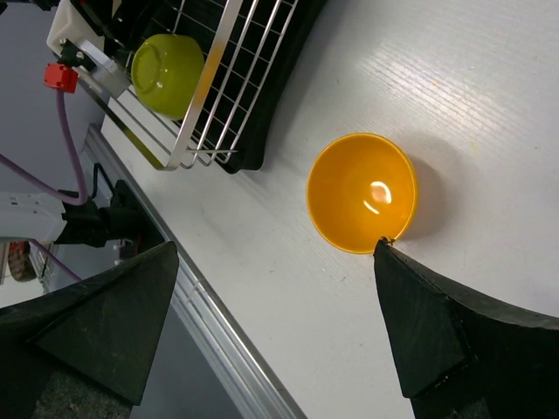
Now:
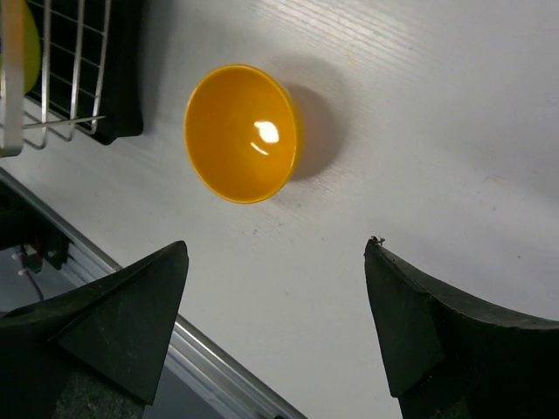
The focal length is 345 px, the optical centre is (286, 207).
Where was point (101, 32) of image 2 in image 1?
[257, 87]
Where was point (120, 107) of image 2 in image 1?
[252, 146]
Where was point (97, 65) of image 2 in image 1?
[246, 111]
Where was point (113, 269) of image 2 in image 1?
[198, 280]
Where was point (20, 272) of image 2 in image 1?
[116, 262]
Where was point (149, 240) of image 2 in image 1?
[239, 262]
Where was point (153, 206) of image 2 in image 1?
[251, 233]
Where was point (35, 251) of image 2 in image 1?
[134, 247]
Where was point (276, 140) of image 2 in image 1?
[388, 201]
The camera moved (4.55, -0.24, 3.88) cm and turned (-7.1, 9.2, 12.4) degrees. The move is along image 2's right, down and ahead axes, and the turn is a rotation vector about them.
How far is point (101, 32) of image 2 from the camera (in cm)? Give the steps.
Same point in image 1: (257, 87)
Lens distortion: small
Without the rotation = (257, 87) rotated by (7.1, -9.2, -12.4) degrees = (165, 48)
Parallax in x = 165 - 101 = 64 px
Pixels from centre = 165 - 286 = -121 px
Depth = (focal length * move right - pixels from centre * move ahead) / parallax = (345 * 4.55 - (-121) * 3.88) / 64 = (1569.75 - (-469.48)) / 64 = 2039.23 / 64 = 31.9 cm
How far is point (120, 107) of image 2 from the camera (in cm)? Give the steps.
Same point in image 1: (252, 146)
Lens distortion: small
Without the rotation = (252, 146) rotated by (7.1, -9.2, -12.4) degrees = (175, 114)
Parallax in x = 175 - 120 = 55 px
Pixels from centre = 175 - 286 = -111 px
Depth = (focal length * move right - pixels from centre * move ahead) / parallax = (345 * 4.55 - (-111) * 3.88) / 55 = (1569.75 - (-430.68)) / 55 = 2000.43 / 55 = 36.4 cm
